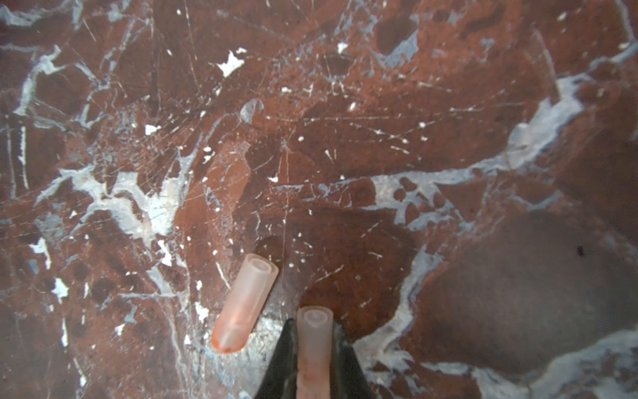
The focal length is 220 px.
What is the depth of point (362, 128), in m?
0.10
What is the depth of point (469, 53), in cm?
9.1
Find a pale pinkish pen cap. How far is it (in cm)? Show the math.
Position in the image: (253, 283)
Endpoints: (227, 298), (260, 313)
Apparent size = sqrt((260 - 227)^2 + (313 - 298)^2) = 36 px
Actual size: about 1.5 cm
Distance = focal length * actual size / apparent size = 220 * 1.5 / 36 = 9.2 cm
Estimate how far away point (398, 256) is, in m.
0.10
